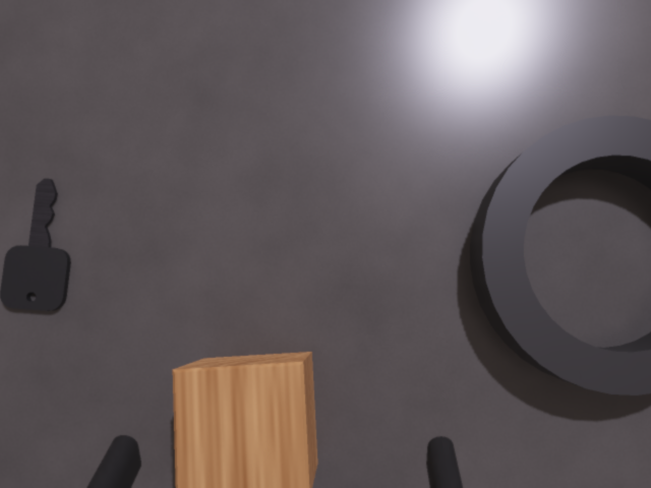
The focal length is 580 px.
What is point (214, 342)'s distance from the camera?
0.244 m

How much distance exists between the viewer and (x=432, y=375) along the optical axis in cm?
23.9

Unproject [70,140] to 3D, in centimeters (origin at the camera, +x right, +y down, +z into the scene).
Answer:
(-11.0, -4.5, 25.7)

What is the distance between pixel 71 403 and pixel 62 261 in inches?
2.31

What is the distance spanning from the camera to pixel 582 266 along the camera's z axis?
0.240m

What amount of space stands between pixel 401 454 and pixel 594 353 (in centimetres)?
8.7

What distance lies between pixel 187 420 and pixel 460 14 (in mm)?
202

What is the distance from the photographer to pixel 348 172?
24.9 centimetres

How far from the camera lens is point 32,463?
24.3 cm

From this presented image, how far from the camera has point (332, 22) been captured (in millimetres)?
257

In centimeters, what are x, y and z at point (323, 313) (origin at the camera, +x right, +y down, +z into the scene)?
(-0.1, 2.9, 24.3)

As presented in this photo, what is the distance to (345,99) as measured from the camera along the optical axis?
0.830 feet

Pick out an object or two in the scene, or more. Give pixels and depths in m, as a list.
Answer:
- block (245, 422): 0.196 m
- key (37, 261): 0.248 m

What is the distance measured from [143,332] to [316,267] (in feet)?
0.254

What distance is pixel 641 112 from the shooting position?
24.6cm
